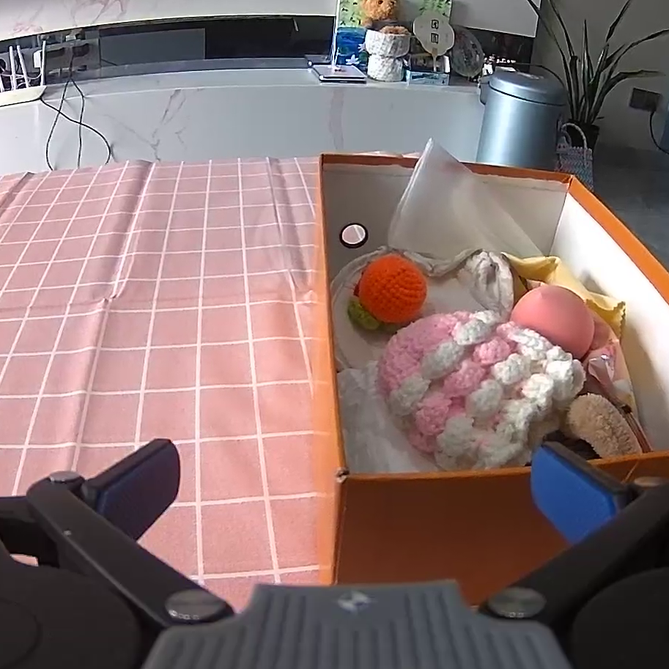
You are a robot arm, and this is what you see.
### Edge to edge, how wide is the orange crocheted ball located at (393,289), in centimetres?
4 centimetres

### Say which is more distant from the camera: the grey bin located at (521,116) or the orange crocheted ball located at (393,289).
The grey bin

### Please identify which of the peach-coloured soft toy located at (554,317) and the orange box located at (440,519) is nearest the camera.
The orange box

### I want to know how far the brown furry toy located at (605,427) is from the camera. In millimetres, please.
233 millimetres

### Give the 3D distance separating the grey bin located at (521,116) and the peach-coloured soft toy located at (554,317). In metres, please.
1.35 metres

